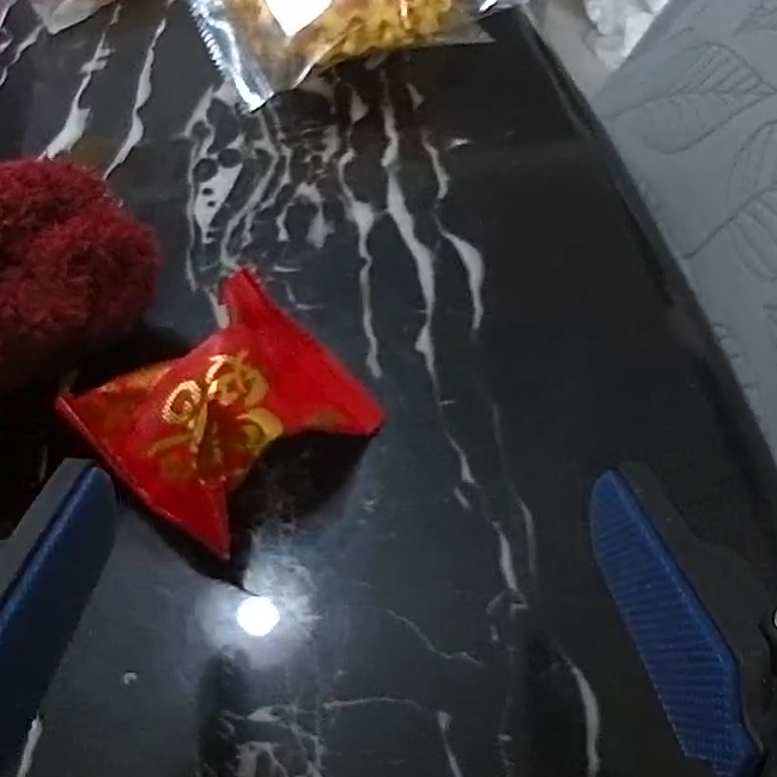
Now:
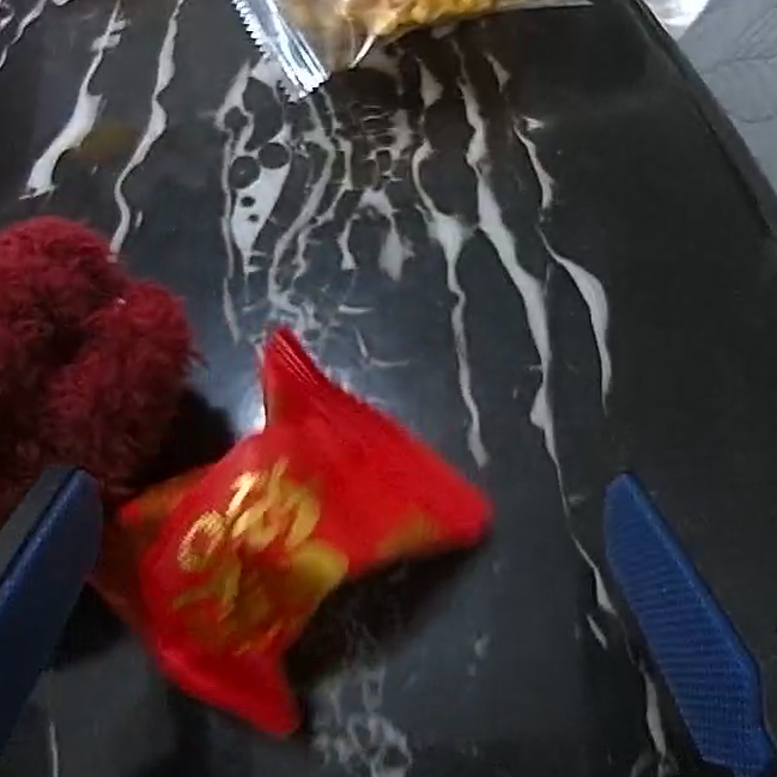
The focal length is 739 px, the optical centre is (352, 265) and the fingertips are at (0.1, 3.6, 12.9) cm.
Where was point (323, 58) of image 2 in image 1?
[272, 81]
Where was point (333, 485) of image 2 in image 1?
[275, 371]
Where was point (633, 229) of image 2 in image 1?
[514, 217]
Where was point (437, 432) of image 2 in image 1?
[343, 354]
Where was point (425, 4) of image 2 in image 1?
[354, 39]
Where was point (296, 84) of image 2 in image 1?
[249, 102]
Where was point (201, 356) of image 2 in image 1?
[166, 300]
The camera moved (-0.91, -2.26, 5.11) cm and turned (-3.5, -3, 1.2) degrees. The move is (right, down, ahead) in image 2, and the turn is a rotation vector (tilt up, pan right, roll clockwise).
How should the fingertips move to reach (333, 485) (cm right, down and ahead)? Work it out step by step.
Same point in image 1: (275, 371)
Lens distortion: small
Without the rotation = (275, 371) rotated by (3.5, 3, -1.2) degrees = (316, 326)
Parallax in y = 326 - 485 = -159 px
Pixels from centre = 326 - 265 = 61 px
Depth = (focal length * move down - pixels from centre * move ahead) / parallax = (739 * (-2.26) - 61 * 5.11) / (-159) = (-1670.14 - 311.71) / (-159) = -1981.85 / (-159) = 12.5 cm
Right of the camera = (x - centre x) * depth / focal length = (333 - 352) * 12.5 / 739 = -0.3 cm
Down from the camera = (y - centre y) * depth / focal length = (485 - 265) * 12.5 / 739 = 3.7 cm
Offset = (right, down, depth) - fingertips = (-0.3, 3.7, 12.5) - (0.1, 3.6, 12.9) = (-0.4, 0.1, -0.4) cm
If I closed now, would that point be between the fingertips? yes
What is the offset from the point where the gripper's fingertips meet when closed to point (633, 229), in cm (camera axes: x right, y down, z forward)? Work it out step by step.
Same point in image 1: (514, 217)
Lens distortion: too large to triangulate
Estimated depth: about 17.9 cm
Right of the camera: about 7.2 cm
Down from the camera: about -0.9 cm
Offset = (right, down, depth) - fingertips = (7.2, -0.9, 17.9) - (0.1, 3.6, 12.9) = (7.1, -4.5, 5.0) cm
If I closed now, would that point be between the fingertips? no
